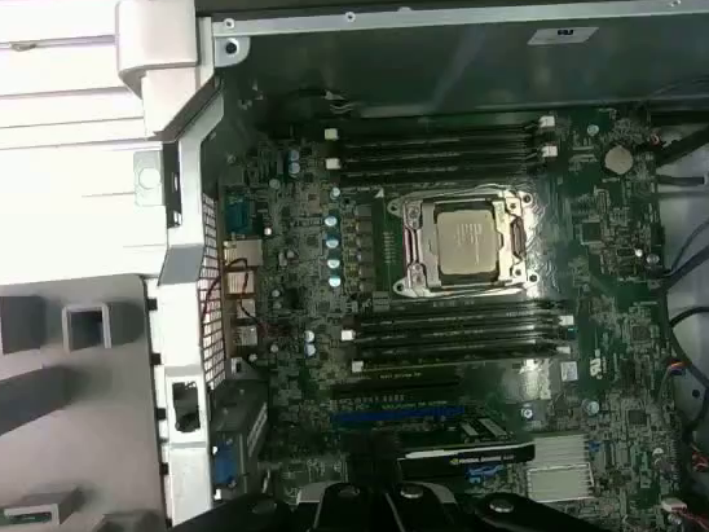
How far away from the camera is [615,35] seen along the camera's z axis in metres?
0.26

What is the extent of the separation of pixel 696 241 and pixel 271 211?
12.11 inches

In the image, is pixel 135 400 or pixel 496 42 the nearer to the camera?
pixel 496 42

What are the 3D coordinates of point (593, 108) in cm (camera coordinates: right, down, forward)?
(17.2, -11.4, 37.0)

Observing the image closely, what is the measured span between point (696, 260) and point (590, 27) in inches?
7.73

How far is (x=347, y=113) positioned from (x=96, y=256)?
0.21 m

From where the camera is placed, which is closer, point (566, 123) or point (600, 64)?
point (600, 64)

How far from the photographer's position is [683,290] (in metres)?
0.37

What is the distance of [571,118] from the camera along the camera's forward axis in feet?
1.21

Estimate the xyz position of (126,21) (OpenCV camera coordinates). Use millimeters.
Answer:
(-95, -101, 207)

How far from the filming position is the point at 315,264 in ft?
1.17

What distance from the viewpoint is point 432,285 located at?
1.162 feet

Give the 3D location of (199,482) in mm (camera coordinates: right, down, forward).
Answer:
(-61, 86, 201)

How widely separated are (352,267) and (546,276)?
13.7cm

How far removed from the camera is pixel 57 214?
1.198ft

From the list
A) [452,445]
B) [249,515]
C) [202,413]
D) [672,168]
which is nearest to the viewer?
[249,515]

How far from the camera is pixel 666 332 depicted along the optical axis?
363 mm

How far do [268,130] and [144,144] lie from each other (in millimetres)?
95

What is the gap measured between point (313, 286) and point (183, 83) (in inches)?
7.00

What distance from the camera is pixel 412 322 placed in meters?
0.36

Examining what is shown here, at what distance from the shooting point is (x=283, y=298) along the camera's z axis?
0.35 metres

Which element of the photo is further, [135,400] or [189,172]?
[135,400]

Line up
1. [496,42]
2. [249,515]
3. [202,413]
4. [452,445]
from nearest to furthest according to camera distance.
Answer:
[249,515] < [202,413] < [496,42] < [452,445]
